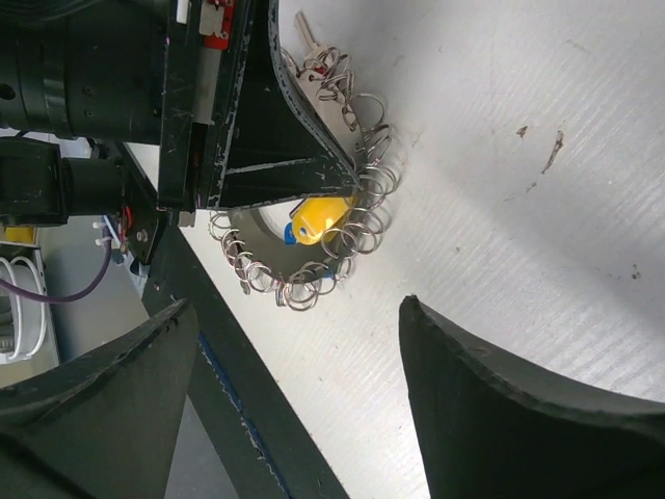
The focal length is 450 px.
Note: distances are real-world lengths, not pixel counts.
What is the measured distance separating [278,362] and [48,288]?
621mm

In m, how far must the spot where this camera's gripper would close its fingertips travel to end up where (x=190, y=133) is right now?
0.074

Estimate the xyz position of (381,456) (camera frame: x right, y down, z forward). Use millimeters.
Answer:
(29, 123, 266)

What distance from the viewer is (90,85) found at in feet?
0.497

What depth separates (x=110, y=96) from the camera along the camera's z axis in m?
0.155

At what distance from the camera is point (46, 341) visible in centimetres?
72.3

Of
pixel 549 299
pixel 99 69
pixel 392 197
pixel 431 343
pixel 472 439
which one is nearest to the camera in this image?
pixel 472 439

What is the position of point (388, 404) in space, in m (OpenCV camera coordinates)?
(0.032, 0.090, 0.260)

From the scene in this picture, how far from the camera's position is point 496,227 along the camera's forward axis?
0.209 m

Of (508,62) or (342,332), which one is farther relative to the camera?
(342,332)

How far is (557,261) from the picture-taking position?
7.58 inches

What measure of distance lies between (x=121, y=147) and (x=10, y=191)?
134 mm

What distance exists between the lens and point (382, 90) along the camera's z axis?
24.8cm

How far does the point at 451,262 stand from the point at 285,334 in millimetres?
144

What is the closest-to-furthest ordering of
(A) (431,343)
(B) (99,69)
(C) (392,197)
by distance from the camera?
(A) (431,343) → (B) (99,69) → (C) (392,197)

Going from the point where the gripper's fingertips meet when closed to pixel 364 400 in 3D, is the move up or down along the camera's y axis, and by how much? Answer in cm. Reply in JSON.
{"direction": "down", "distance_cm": 7.3}

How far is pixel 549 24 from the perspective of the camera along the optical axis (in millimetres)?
189

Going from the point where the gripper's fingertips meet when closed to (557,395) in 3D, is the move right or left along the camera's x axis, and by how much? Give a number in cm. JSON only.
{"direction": "right", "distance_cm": 4.8}

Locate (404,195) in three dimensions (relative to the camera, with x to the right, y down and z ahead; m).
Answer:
(0.038, -0.028, 0.242)

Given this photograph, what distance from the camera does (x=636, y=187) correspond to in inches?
6.77

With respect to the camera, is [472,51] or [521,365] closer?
[521,365]

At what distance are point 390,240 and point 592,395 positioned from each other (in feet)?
0.585

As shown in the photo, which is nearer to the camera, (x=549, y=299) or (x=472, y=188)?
(x=549, y=299)

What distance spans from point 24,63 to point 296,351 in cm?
23.0

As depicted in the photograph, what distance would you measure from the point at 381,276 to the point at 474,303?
56 mm

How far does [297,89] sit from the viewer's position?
19.0cm

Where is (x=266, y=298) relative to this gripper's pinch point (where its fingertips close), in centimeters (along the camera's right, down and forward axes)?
(-3.8, 1.8, 18.4)
